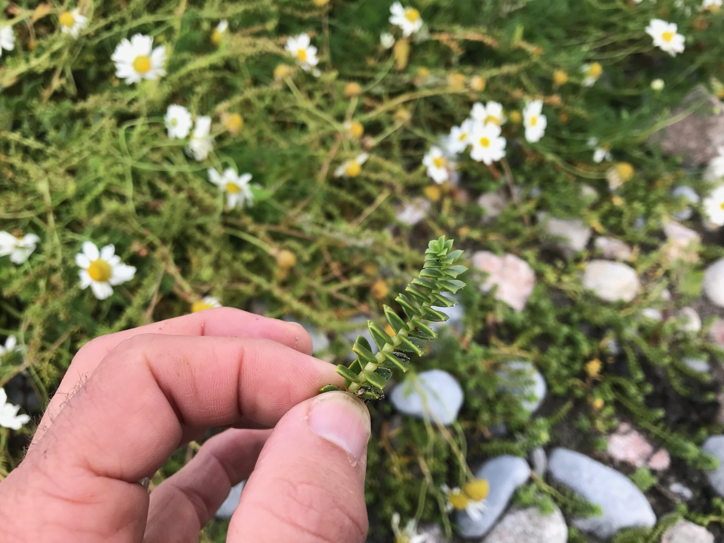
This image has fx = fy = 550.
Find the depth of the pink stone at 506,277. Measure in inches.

13.2in

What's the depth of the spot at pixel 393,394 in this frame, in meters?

0.302m

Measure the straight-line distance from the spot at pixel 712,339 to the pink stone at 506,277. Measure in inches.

5.1in

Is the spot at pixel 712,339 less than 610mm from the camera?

yes

